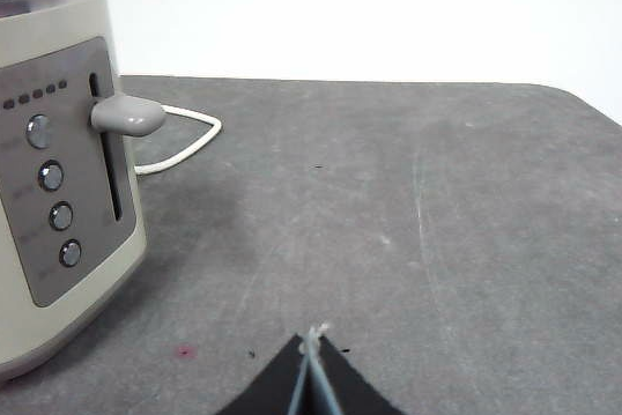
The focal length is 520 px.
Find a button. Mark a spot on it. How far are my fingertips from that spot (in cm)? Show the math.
Where the fingertips would meet: at (317, 343), depth ≈ 13.4 cm
Button: at (39, 126), depth ≈ 22.1 cm
Forward = object depth - fingertip depth = 22.1 - 13.4 = 8.7 cm
Right of the fingertips ≈ -11.7 cm
Down from the fingertips ≈ -7.5 cm
Distance = sqrt(forward^2 + right^2 + down^2) = sqrt(8.7^2 + (-11.7)^2 + (-7.5)^2) = 16.4 cm
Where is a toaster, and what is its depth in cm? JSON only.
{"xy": [43, 224], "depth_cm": 23.4}
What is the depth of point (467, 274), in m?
0.359
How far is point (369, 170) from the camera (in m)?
0.494
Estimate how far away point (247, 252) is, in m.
0.371
